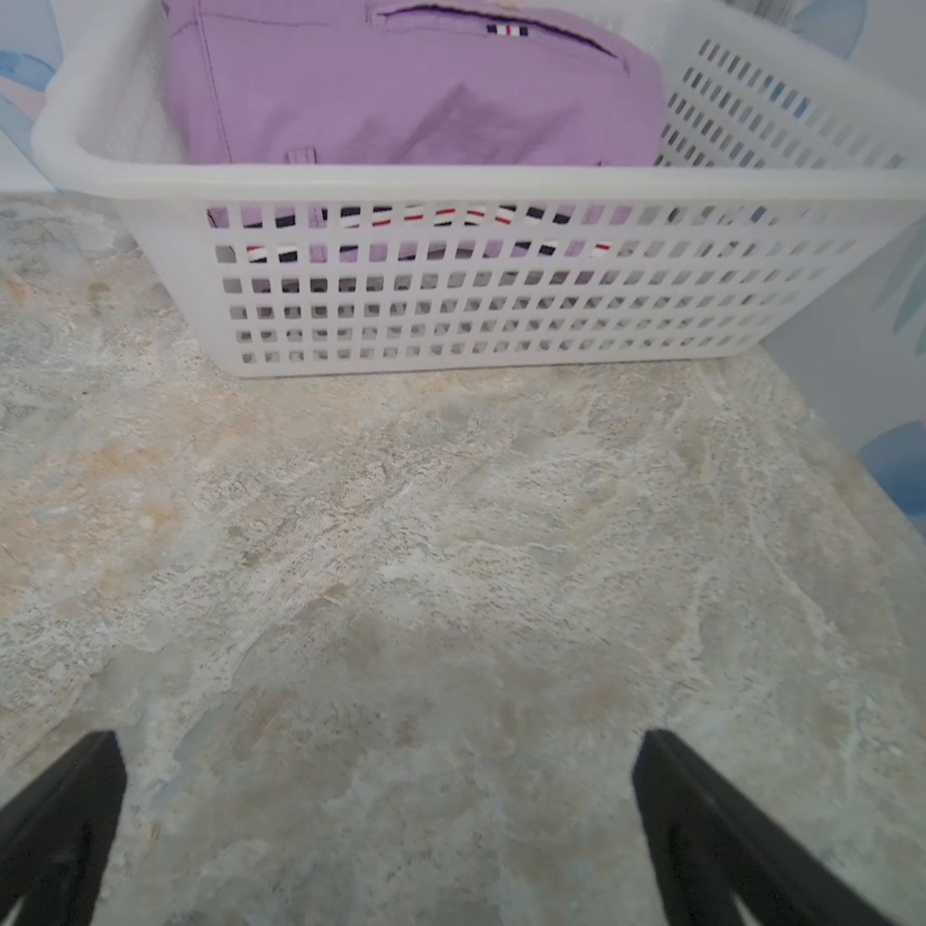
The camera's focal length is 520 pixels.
<question>Question for the scene: gripper goes 30 cm ahead in its facing direction — is the white perforated basket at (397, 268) still beyond it? Write 1 for yes and 0 for no.</question>
<answer>0</answer>
<question>In the picture from the camera on the wrist, what's the up/down difference between the white perforated basket and the gripper's direction line? A rough figure will do.</question>
<answer>Measured in the wrist cam image, the white perforated basket's vertical distance from the end effector's aim line is 6 cm up.</answer>
